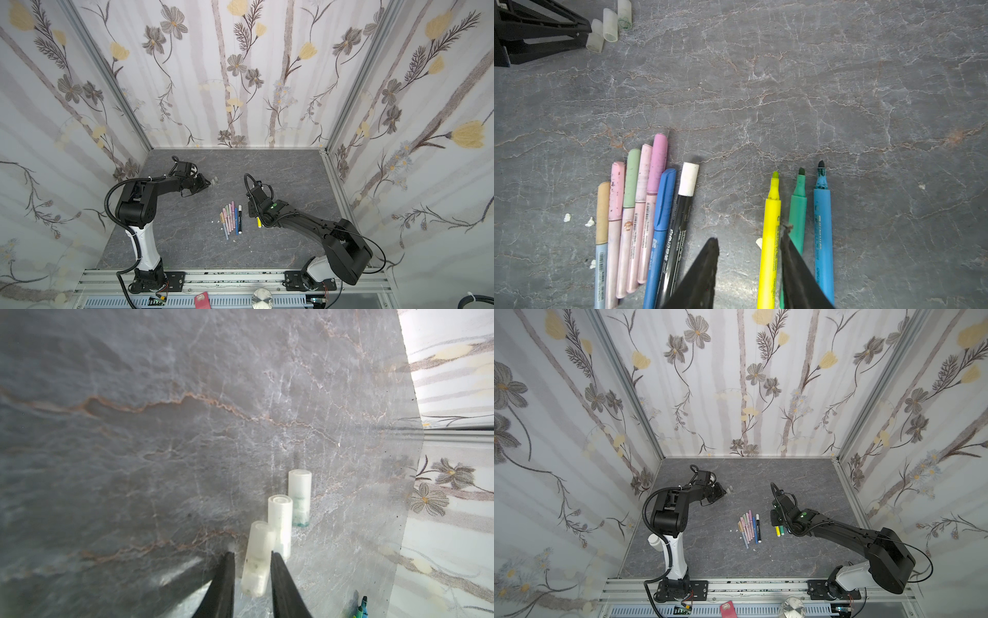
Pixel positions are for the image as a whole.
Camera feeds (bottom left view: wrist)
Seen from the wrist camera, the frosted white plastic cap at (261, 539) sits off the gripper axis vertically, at one centimetre up.
